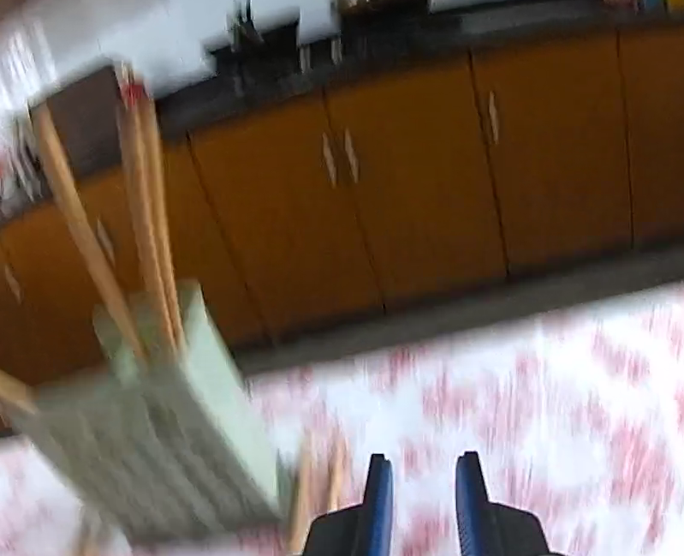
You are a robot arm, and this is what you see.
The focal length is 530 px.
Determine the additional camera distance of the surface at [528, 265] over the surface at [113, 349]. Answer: ~1.20 meters
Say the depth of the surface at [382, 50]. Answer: ~1.33 meters
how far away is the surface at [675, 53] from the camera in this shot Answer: ~1.15 meters
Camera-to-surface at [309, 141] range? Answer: ~1.34 meters
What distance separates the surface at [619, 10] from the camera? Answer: ~1.30 meters
